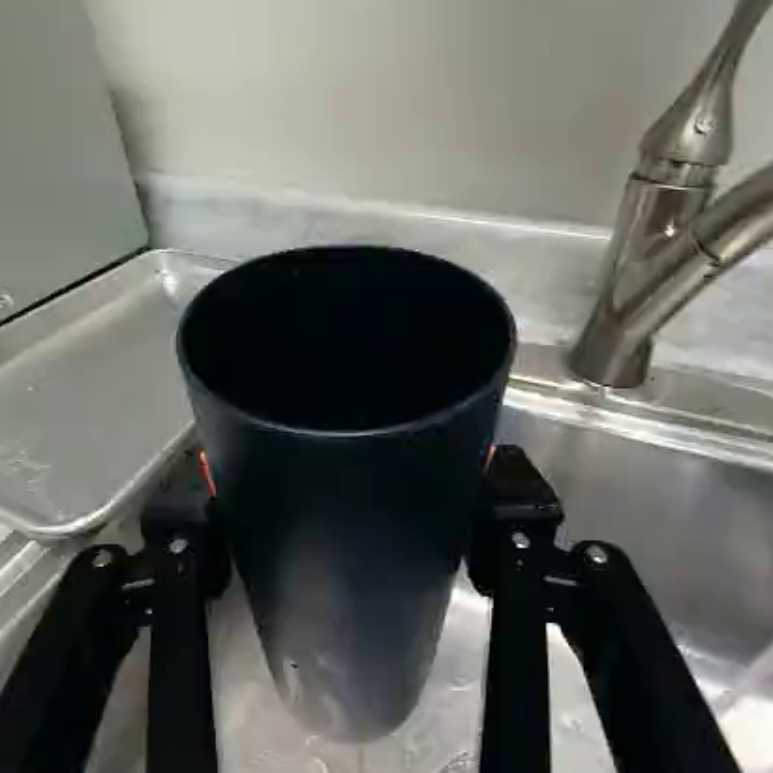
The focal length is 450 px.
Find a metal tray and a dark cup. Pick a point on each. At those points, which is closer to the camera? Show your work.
Metal tray: pixel (42, 423), depth ≈ 32.9 cm
Dark cup: pixel (348, 366), depth ≈ 16.3 cm
Comparison: 16.3 < 32.9
Answer: dark cup
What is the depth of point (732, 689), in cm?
34.0
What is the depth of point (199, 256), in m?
0.51
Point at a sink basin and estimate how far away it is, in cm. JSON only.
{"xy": [734, 545], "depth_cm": 31.4}
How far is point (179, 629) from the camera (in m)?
0.10
